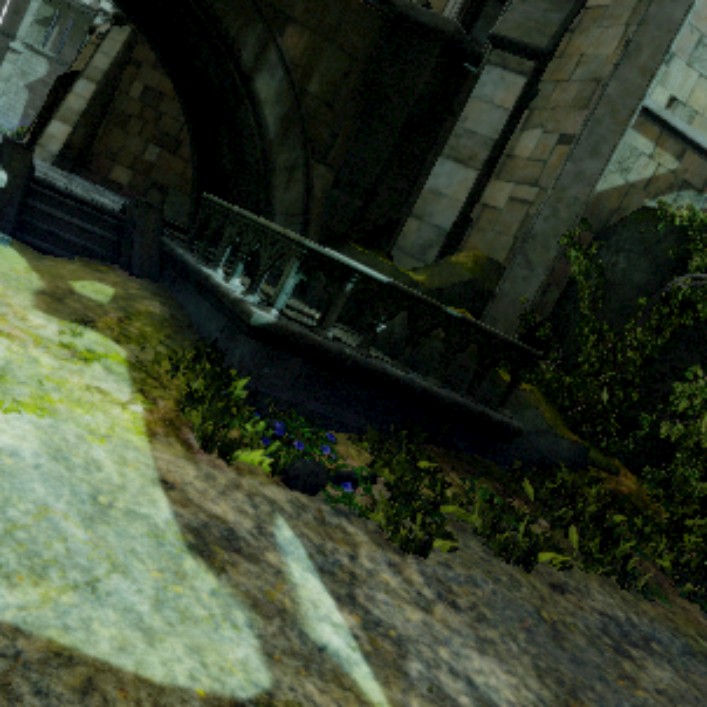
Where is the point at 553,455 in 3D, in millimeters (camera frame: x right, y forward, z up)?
(2425, 10499, -1247)

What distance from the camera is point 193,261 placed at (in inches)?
393

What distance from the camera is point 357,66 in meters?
11.8

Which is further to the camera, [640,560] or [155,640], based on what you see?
[640,560]

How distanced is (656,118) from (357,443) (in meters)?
6.78

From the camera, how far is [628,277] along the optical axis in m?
11.4

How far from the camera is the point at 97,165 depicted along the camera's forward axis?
17.6m

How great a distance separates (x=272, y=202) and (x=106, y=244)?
2.73m

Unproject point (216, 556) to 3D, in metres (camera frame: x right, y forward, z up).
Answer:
(-0.97, 5.12, -1.36)

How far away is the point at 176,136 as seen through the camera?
18351 mm

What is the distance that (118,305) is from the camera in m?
8.82

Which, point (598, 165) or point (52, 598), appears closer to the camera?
point (52, 598)

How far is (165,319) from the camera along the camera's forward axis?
911 centimetres

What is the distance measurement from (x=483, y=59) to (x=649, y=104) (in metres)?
2.68

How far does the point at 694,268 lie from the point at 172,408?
790 cm

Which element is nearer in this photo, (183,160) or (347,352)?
(347,352)

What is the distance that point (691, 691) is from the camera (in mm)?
7405

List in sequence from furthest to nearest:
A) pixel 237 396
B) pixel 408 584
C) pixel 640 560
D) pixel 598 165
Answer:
pixel 598 165
pixel 640 560
pixel 237 396
pixel 408 584

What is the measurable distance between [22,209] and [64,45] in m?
37.6

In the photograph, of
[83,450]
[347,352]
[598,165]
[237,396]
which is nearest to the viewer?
[83,450]

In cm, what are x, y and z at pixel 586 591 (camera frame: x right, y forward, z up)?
(217, 825, -230)

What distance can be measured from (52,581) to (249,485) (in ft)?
8.73

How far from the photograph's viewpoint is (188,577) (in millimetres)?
4691
